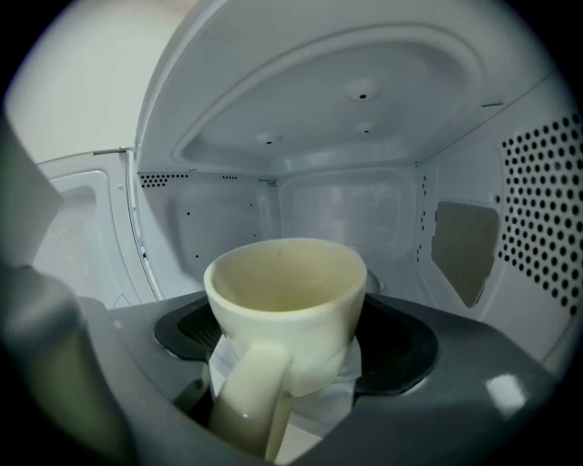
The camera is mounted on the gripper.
distance camera pixel (165, 243)
Tell me briefly. Roughly 11.7 cm.
Camera-to-pixel (266, 251) range? Tell me briefly. It's about 9.1 cm away.
Does pixel (196, 239) lie beyond 8 cm of the camera? True or false? True.
In three-dimensional space, how far apart are pixel (266, 251) and pixel (230, 271)? Tell me briefly. About 2.7 cm.
How much is the distance from pixel (287, 278) to pixel (165, 243)? Tell me briefly. Roughly 13.6 cm.
Pixel (230, 271) — depth? Tell me briefly. It's 7.7 cm away.
what's the real distance pixel (196, 239) to pixel (291, 274)
Tell me briefly. About 13.3 cm, straight-line.
Give me the depth of pixel (292, 251). Tell me briefly. The depth is 9.3 cm.
